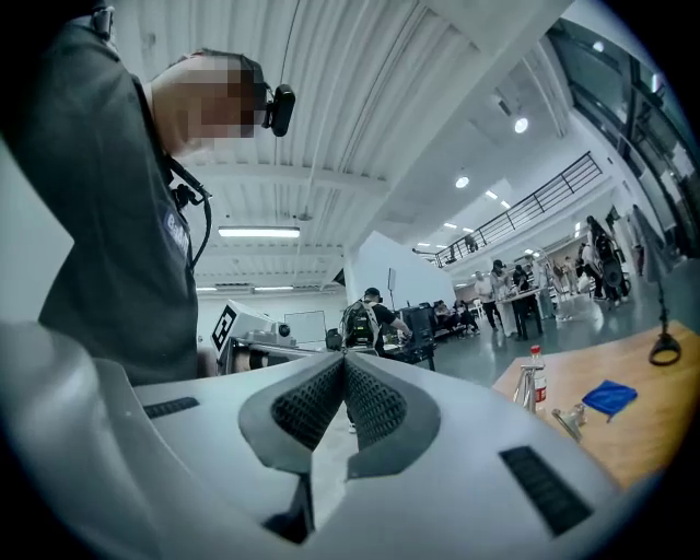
What distance separates the point at (282, 174) from the camera?
1. 1.58 meters 2. 1.12 meters
Answer: 1
What distance separates the point at (272, 197) from the camera?
1. 1.24 meters 2. 2.03 meters 3. 0.76 meters
Answer: 2
What distance separates the point at (383, 160) from the camera?
1. 1.73 meters 2. 3.23 meters
Answer: 1
What distance separates the point at (448, 152) from the camera?
1. 1.04 meters 2. 2.12 meters
Answer: 2
What distance separates the point at (283, 301) from the camera?
1. 17.67 meters 2. 8.77 meters 3. 4.35 meters
Answer: 3
What distance separates the point at (212, 158) from the camera?
1. 1.25 meters 2. 2.06 meters
Answer: 1
